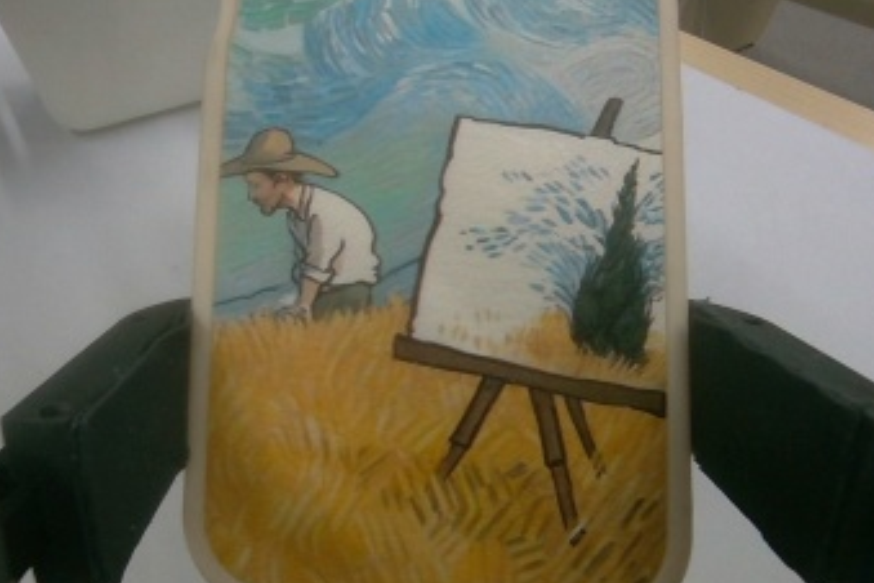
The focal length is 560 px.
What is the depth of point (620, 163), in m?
0.080
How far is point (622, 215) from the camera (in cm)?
7.9
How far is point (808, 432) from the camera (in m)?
0.064
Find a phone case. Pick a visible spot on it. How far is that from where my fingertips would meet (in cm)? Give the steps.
Where the fingertips would meet: at (430, 318), depth ≈ 11.2 cm
Phone case: at (442, 447), depth ≈ 7.5 cm
Forward = object depth - fingertip depth = 7.5 - 11.2 = -3.7 cm
Right of the fingertips ≈ -0.1 cm
Down from the fingertips ≈ 1.5 cm
Straight-line distance = √(forward² + right² + down²) = √((-3.7)² + (-0.1)² + 1.5²) = 4.0 cm
